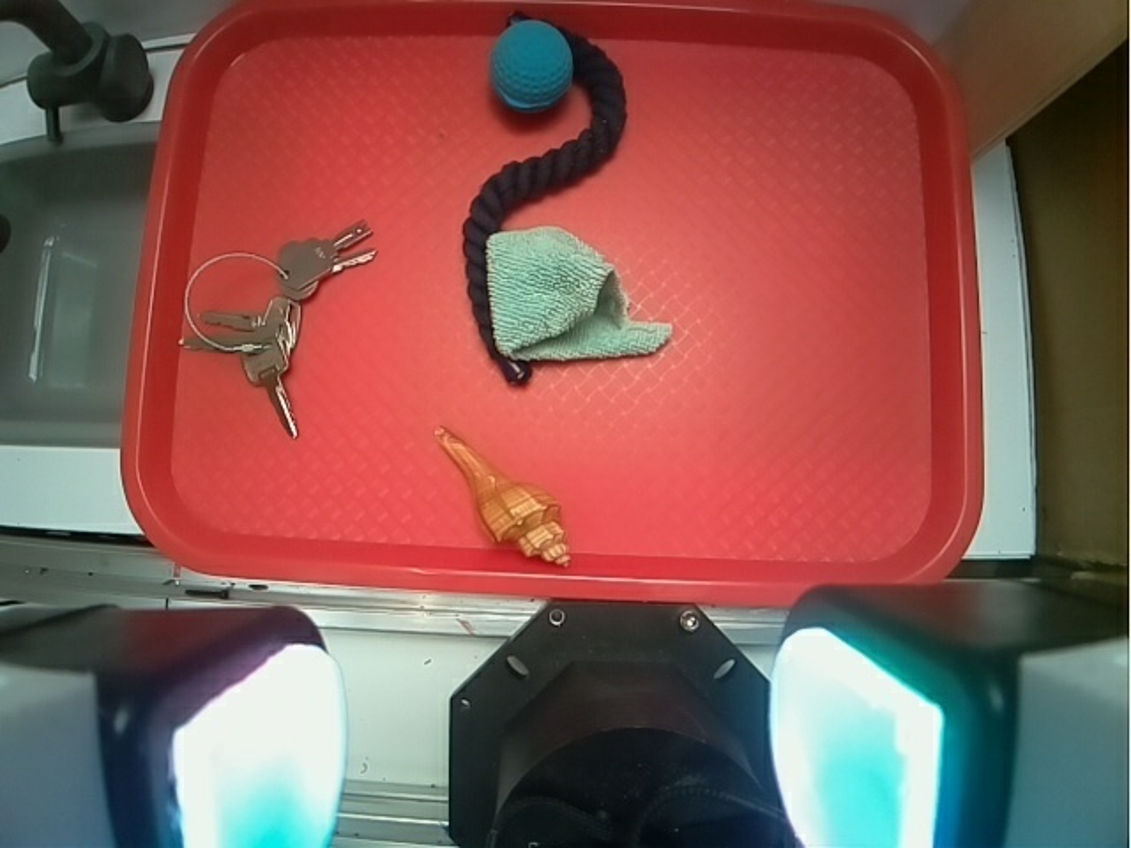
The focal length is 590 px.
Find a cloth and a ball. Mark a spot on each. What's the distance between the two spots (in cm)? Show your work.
Cloth: at (562, 301), depth ~ 25.1 cm
Ball: at (532, 66), depth ~ 27.0 cm
Offset in the image plane ~ 11.9 cm
Depth offset = 27.0 - 25.1 = 1.9 cm
Straight-line distance = sqrt(offset in the image plane**2 + depth offset**2) = sqrt(11.9**2 + 1.9**2) = 12.1 cm
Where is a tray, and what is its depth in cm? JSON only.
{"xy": [849, 354], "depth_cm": 28.3}
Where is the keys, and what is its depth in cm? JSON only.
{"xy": [267, 318], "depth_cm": 29.3}
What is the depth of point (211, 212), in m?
0.30
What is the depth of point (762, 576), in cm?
27.0
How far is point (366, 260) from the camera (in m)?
0.29
